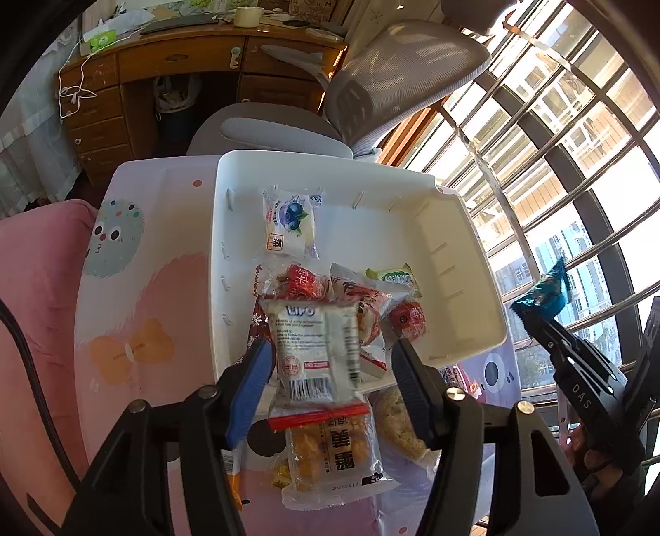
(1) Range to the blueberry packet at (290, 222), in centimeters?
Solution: 27.1 centimeters.
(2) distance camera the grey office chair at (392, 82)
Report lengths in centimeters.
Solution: 44.7 centimeters.
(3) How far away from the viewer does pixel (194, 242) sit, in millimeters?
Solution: 268 millimeters.
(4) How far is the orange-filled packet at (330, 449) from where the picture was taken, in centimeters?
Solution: 18.5 centimeters.
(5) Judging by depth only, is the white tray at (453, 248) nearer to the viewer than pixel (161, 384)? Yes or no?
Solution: No.
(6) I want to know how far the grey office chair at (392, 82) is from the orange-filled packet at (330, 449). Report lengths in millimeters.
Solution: 675 millimeters.
